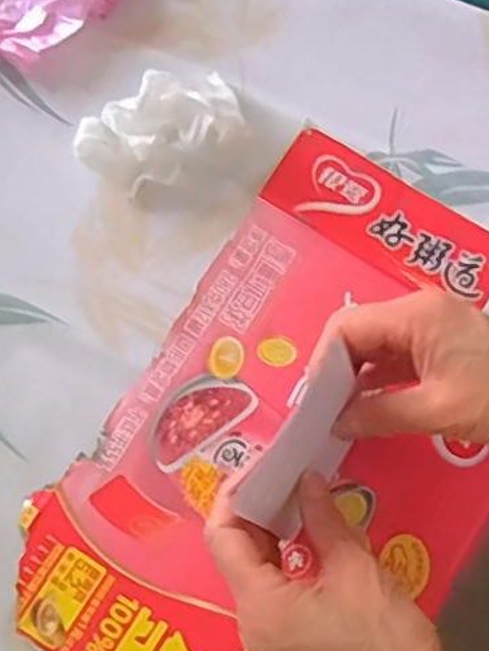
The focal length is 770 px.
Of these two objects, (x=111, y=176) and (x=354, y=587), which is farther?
(x=111, y=176)

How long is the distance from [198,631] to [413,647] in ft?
0.446

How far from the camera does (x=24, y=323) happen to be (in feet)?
1.437

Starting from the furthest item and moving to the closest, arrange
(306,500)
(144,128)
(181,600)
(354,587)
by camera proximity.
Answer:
1. (144,128)
2. (181,600)
3. (306,500)
4. (354,587)

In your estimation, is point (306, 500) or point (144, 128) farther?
point (144, 128)

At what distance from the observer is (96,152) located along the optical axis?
17.26 inches

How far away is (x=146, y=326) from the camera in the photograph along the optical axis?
434 mm

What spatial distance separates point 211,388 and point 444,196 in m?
0.174

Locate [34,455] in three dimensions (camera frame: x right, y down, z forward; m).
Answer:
(-0.115, 0.072, 0.426)

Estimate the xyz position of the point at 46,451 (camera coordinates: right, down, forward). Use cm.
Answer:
(-10.8, 7.0, 42.5)

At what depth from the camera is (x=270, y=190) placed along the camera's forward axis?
0.445m

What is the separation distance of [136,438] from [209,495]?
50 mm

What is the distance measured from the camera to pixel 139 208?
0.447 metres

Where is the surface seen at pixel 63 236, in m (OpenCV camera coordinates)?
(-0.103, -0.050, 0.448)

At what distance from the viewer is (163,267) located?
0.441 metres

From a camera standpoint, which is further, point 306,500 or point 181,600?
point 181,600

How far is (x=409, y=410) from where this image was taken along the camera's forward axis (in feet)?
1.125

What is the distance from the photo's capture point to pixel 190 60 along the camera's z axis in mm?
466

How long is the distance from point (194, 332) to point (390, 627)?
7.61 inches

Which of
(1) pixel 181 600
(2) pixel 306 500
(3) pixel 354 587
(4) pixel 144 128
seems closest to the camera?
(3) pixel 354 587

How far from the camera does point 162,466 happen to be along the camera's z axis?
41.5 cm

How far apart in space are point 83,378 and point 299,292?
129 mm

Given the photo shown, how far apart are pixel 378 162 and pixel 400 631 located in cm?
26.5
